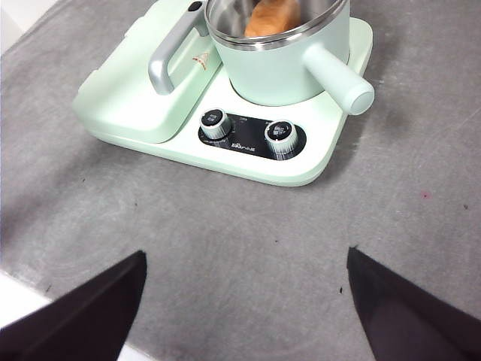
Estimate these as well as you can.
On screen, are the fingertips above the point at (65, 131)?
No.
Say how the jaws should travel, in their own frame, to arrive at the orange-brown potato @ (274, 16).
Relative to the jaws and in their own frame, the orange-brown potato @ (274, 16) is 0.029 metres right, 0.102 metres up and 0.288 metres forward.
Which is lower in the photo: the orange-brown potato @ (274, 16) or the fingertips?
In the photo, the fingertips appear lower than the orange-brown potato @ (274, 16).
